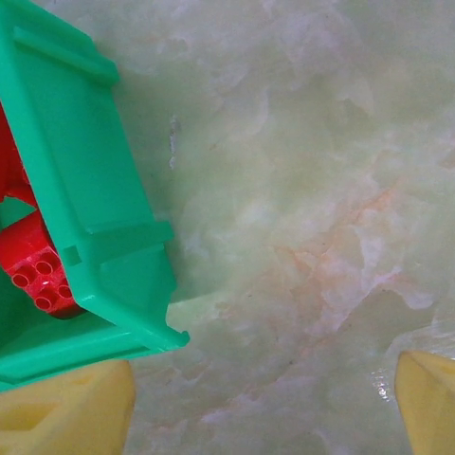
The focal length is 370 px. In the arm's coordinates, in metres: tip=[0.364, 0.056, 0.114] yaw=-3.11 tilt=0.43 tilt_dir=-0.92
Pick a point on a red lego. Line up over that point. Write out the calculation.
Red lego: pixel (27, 255)
Spot straight below the gripper: (313, 282)
Gap right in the image ≈ -0.134 m
Gap up in the image ≈ 0.018 m
Image right, in the arm's axes = (cos(yaw), sin(yaw)) = (cos(-3.11), sin(-3.11)) = (-1.000, -0.032)
Image up, in the arm's axes = (-sin(yaw), cos(yaw)) = (0.032, -1.000)
Move = gap right × image right + gap up × image up = -0.134 × (-1.000, -0.032) + 0.018 × (0.032, -1.000) = (0.135, -0.014) m
Target = tip + move = (0.364, 0.056) + (0.135, -0.014) = (0.499, 0.042) m
Distance to move = √(0.135² + (-0.014)²) = 0.136 m
Lined up before moving (within 0.02 m)? 0.136 ≥ 0.02, so no
